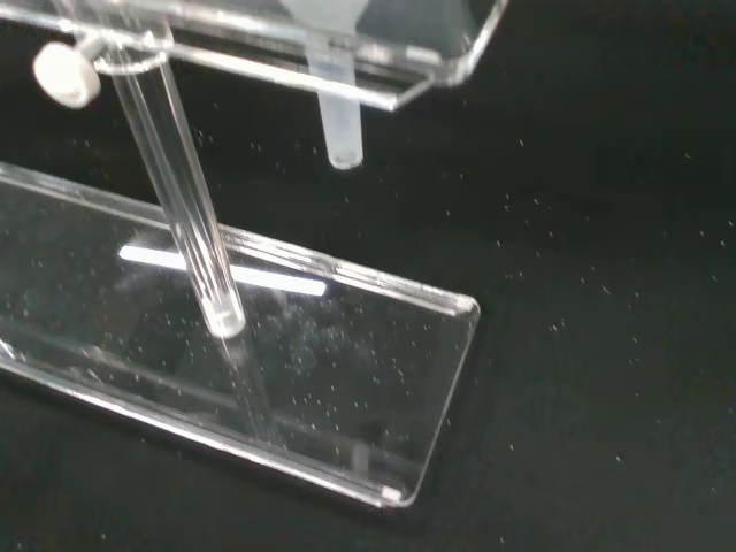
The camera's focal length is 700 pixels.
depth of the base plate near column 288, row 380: 287 millimetres
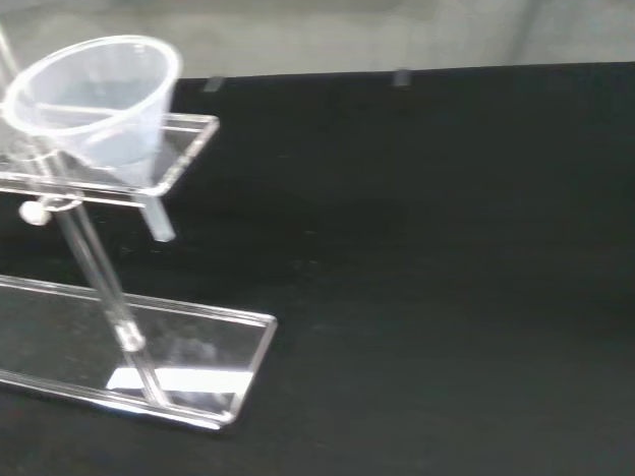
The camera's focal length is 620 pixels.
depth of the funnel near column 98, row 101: 354 millimetres
